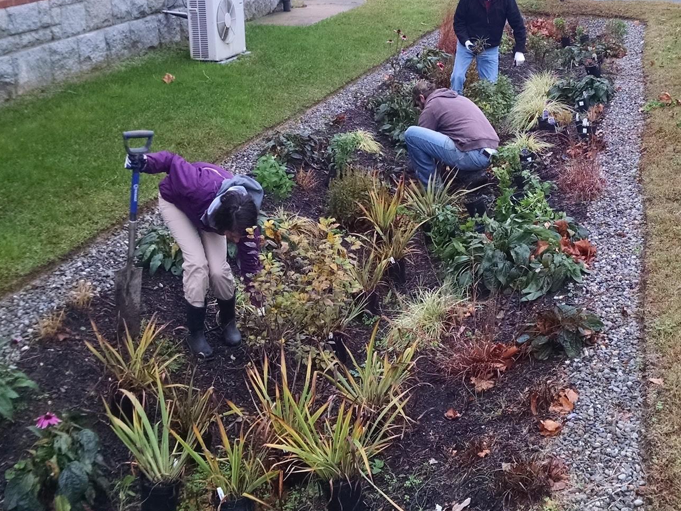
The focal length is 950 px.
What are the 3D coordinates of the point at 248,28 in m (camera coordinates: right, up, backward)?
(-1.37, 3.40, -14.22)

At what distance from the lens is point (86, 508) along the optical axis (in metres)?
4.22

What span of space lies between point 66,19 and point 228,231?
660 cm

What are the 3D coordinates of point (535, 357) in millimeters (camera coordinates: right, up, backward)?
(1072, -558, -5154)

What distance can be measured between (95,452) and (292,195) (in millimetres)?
3466

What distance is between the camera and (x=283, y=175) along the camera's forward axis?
23.5 ft

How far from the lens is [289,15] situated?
1569 centimetres

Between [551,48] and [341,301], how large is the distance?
8.20m

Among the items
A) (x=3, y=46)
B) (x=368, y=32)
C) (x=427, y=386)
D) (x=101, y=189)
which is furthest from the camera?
(x=368, y=32)

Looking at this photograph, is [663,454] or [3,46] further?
[3,46]

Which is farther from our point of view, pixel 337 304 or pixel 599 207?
pixel 599 207

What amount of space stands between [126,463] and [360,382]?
1.22 metres

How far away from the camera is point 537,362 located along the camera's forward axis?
515cm

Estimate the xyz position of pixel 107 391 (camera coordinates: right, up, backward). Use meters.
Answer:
(-1.17, -0.69, -4.93)

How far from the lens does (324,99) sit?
1039 cm

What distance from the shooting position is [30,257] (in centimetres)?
619

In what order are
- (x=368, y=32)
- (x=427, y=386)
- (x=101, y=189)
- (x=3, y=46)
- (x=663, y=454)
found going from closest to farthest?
1. (x=663, y=454)
2. (x=427, y=386)
3. (x=101, y=189)
4. (x=3, y=46)
5. (x=368, y=32)

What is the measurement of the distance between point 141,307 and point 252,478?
1772mm

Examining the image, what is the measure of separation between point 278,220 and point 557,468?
2.76m

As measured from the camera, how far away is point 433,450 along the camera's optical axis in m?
4.58

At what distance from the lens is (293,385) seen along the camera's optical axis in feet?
16.7

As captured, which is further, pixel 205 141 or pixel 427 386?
pixel 205 141

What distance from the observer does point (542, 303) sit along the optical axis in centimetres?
578
